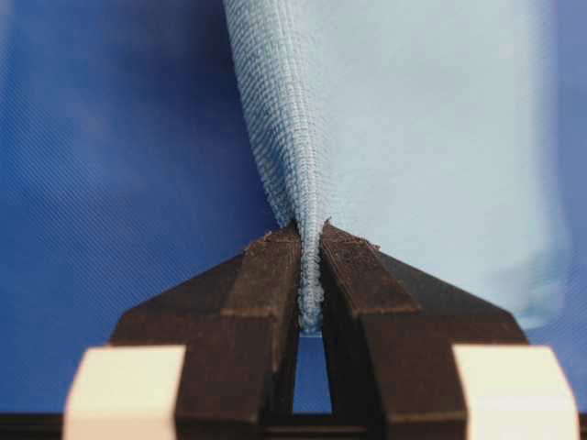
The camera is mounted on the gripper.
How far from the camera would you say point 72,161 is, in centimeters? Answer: 23.5 cm
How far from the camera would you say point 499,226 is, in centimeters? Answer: 21.5 cm
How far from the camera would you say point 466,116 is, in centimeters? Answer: 21.5 cm
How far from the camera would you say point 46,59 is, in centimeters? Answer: 23.9 cm
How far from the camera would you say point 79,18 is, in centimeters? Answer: 23.9 cm
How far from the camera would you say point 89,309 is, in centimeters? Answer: 23.0 cm
